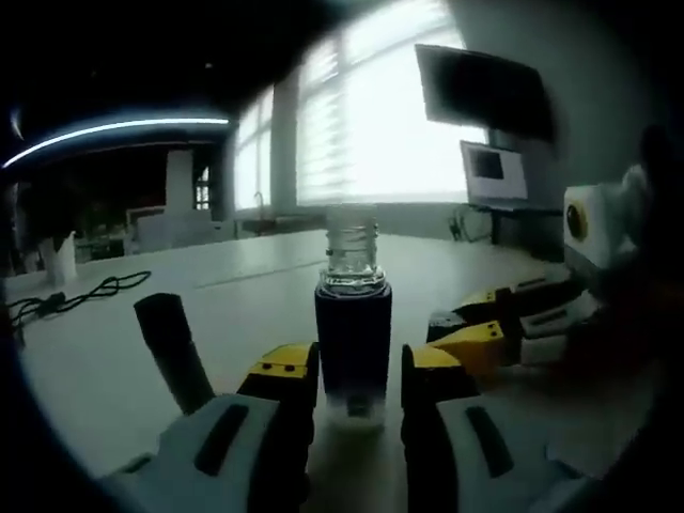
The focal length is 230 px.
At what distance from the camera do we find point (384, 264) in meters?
0.466

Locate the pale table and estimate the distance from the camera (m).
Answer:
(246, 289), 0.333 m

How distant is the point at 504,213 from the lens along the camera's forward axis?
1.980 feet

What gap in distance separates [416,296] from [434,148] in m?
1.142

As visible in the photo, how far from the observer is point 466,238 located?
0.728 meters

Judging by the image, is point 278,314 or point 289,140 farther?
point 289,140

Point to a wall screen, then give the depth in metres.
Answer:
(484, 88), 0.602 metres

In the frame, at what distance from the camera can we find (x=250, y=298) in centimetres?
29.4

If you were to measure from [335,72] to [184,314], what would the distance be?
2.233 m

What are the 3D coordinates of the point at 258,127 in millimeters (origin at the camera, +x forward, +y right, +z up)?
(2809, -1321, 1739)

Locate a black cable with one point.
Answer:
[75,299]

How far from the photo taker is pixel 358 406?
90 mm

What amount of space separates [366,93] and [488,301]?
1.751m

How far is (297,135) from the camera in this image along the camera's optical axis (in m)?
2.102

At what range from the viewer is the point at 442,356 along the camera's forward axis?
91 mm

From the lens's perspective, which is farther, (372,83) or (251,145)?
(251,145)

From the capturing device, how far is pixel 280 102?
7.597 feet

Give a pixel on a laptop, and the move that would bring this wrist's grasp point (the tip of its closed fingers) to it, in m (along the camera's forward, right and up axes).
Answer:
(494, 173), offset (0.613, 0.591, 0.342)

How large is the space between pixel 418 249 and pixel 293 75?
2.661 m

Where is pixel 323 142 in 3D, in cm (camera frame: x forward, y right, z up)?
(182.7, -21.6, 90.4)

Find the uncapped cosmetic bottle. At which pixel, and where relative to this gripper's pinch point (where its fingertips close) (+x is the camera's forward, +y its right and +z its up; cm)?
[353, 340], offset (-4.0, 0.5, 1.3)

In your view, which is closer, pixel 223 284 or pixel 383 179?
pixel 223 284
